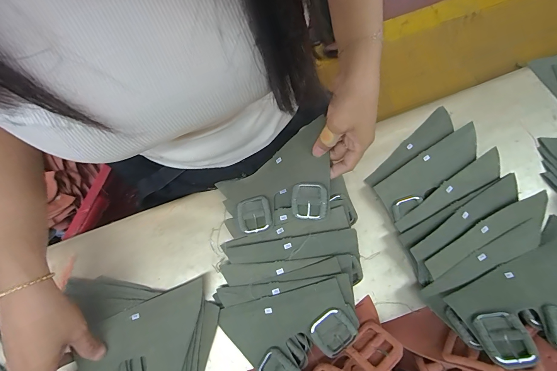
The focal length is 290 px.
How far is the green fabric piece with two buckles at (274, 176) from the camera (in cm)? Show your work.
Opposite edges: (217, 187), (330, 163)
Actual size ≈ 15.1 cm
Size in pixels = √((330 − 217)² + (187 − 163)²) = 116 px
Distance = focal length × actual size ÷ size in pixels = 290 × 15.1 ÷ 116 = 37.8 cm
